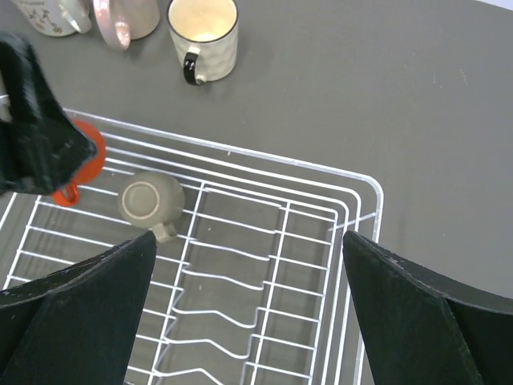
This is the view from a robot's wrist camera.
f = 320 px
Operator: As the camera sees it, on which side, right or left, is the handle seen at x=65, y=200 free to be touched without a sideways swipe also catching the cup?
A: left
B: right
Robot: A
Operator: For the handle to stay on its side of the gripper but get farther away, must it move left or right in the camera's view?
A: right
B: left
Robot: B
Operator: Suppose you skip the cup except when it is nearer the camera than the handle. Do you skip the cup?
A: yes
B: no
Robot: A
